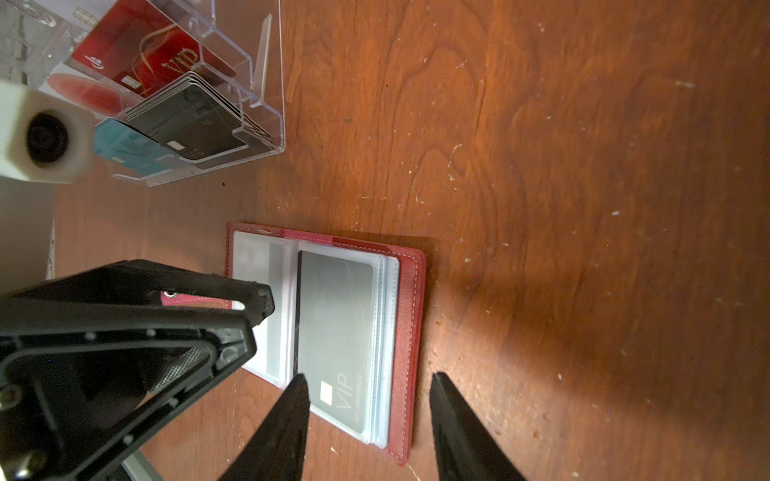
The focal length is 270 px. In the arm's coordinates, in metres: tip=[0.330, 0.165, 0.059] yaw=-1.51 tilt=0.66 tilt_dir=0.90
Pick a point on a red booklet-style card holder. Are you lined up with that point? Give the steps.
Red booklet-style card holder: at (410, 333)
Spot straight below the gripper: (410, 341)
Gap right in the image ~ -0.001 m
Gap up in the image ~ 0.004 m
Image right, in the arm's axes = (cos(yaw), sin(yaw)) = (cos(-1.51), sin(-1.51)) = (0.061, -0.998)
Image up, in the arm's axes = (-sin(yaw), cos(yaw)) = (0.998, 0.061)
Move = gap right * image right + gap up * image up = -0.001 * (0.061, -0.998) + 0.004 * (0.998, 0.061) = (0.004, 0.001) m
Goal = tip + move = (0.330, 0.165) + (0.004, 0.001) = (0.334, 0.166) m
Length of the move = sqrt(0.004**2 + 0.001**2) = 0.004 m
Lined up (within 0.02 m)? 0.004 < 0.02, so yes
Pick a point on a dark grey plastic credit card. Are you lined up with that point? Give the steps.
Dark grey plastic credit card: at (335, 333)
Spot straight below the gripper: (410, 341)
Gap right in the image ~ -0.045 m
Gap up in the image ~ -0.004 m
Image right, in the arm's axes = (cos(yaw), sin(yaw)) = (cos(-1.51), sin(-1.51)) = (0.061, -0.998)
Image up, in the arm's axes = (-sin(yaw), cos(yaw)) = (0.998, 0.061)
Move = gap right * image right + gap up * image up = -0.045 * (0.061, -0.998) + (-0.004) * (0.998, 0.061) = (-0.007, 0.045) m
Goal = tip + move = (0.330, 0.165) + (-0.007, 0.045) = (0.323, 0.210) m
Length of the move = sqrt((-0.007)**2 + 0.045**2) = 0.046 m
Lined up (within 0.02 m)? 0.046 >= 0.02, so no
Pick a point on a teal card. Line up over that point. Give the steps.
Teal card: at (125, 145)
Spot straight below the gripper: (410, 341)
Gap right in the image ~ -0.236 m
Gap up in the image ~ 0.114 m
Image right, in the arm's axes = (cos(yaw), sin(yaw)) = (cos(-1.51), sin(-1.51)) = (0.061, -0.998)
Image up, in the arm's axes = (-sin(yaw), cos(yaw)) = (0.998, 0.061)
Move = gap right * image right + gap up * image up = -0.236 * (0.061, -0.998) + 0.114 * (0.998, 0.061) = (0.099, 0.242) m
Goal = tip + move = (0.330, 0.165) + (0.099, 0.242) = (0.429, 0.407) m
Length of the move = sqrt(0.099**2 + 0.242**2) = 0.261 m
Lined up before moving (within 0.02 m)? 0.261 >= 0.02, so no
